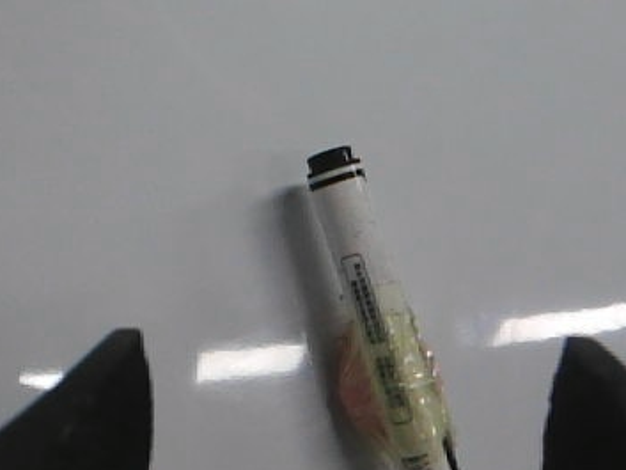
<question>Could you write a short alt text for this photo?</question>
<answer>A white and black marker with clear tape around it on a shiny pale surface.</answer>
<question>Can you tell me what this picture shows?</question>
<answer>A white marker with a black end and printed text lies on a glossy grey-white surface, with something yellowish and reddish wrapped around its lower part and dark gripper fingers at the bottom corners.</answer>
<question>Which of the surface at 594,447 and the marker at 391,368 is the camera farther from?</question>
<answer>The marker at 391,368.</answer>
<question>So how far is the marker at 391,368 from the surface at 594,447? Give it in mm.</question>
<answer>146mm.</answer>
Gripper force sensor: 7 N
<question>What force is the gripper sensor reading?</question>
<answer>7 N</answer>
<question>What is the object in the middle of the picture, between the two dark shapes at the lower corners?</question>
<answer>A white marker with black bands</answer>
